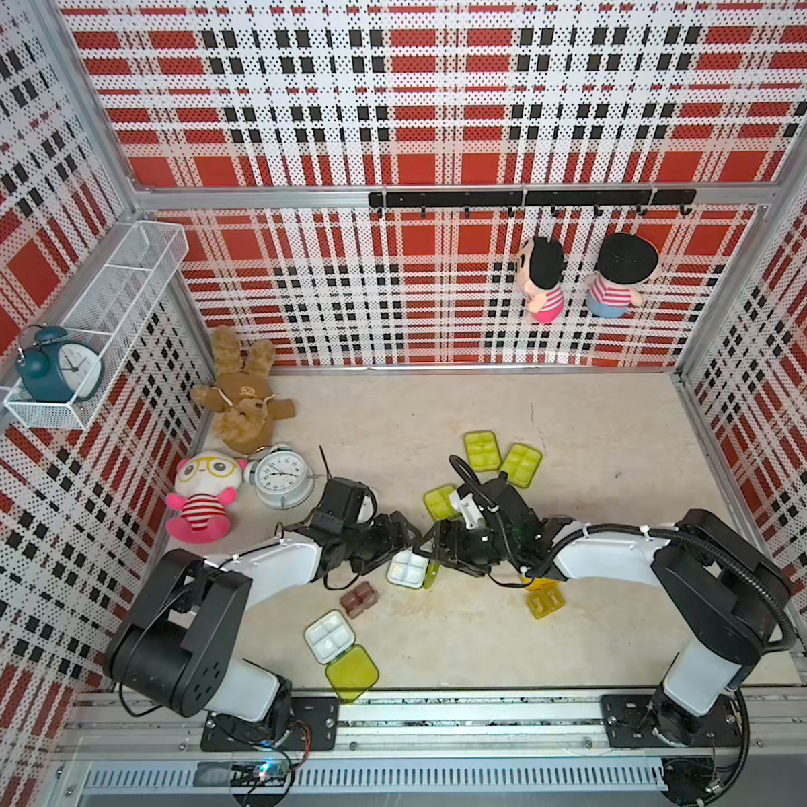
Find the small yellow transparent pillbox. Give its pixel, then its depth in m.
(541, 604), 0.847 m
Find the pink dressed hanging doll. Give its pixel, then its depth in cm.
(540, 270), 96.3 cm
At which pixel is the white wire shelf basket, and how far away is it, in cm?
(104, 320), 78.8 cm
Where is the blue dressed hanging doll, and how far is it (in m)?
(625, 261), 0.939 m
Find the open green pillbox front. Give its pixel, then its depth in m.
(351, 675), 0.804 m
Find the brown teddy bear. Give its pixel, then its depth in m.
(243, 399), 1.051 m
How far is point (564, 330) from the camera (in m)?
1.223
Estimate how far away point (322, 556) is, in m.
0.661
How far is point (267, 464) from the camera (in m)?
1.011
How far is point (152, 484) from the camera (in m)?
1.008
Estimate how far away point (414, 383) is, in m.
1.220
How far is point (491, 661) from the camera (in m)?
0.815
